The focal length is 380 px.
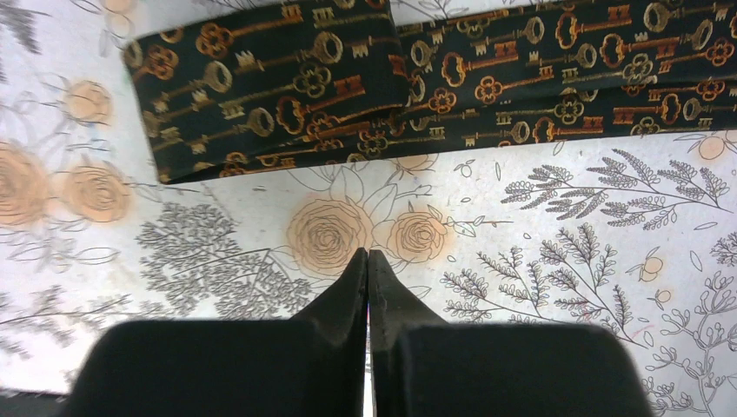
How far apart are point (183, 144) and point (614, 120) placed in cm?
17.0

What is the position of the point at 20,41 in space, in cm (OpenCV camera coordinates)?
(-14.0, -6.8, 14.8)

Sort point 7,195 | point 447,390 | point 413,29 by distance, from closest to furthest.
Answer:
point 447,390 < point 413,29 < point 7,195

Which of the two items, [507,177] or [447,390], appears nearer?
[447,390]

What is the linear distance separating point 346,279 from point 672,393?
0.222m

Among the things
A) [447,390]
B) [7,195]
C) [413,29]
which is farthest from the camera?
[7,195]

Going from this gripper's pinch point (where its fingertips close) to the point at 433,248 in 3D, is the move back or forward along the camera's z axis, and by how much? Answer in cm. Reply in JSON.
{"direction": "forward", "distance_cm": 3.1}

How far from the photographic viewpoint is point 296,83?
12.1cm

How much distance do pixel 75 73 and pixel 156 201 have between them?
0.060 m

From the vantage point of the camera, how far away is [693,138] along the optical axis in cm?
16.8

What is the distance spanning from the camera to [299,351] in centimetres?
3.2

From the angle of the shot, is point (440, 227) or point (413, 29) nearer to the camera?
point (413, 29)

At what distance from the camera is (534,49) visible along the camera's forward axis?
0.144m

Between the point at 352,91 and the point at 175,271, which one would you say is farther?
the point at 175,271

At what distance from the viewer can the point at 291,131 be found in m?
0.124

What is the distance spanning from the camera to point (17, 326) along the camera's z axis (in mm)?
186

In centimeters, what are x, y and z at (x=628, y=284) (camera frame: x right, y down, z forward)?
(13.1, 3.7, 19.0)

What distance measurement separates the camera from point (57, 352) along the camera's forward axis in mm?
191

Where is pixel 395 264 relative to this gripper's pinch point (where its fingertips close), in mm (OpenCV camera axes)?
(12, 7, 33)

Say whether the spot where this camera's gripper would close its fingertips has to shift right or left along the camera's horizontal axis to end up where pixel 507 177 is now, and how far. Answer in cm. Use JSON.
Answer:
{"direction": "right", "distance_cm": 6.2}

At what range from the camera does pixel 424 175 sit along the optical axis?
0.558ft

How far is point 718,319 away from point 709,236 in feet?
0.166

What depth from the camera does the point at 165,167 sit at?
12.9cm

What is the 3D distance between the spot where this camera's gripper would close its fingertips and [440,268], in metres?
0.049

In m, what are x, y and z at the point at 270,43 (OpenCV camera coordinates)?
(-0.032, -0.054, 0.119)

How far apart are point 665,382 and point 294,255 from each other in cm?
21.8

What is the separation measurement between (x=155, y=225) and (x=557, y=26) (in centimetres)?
19.0
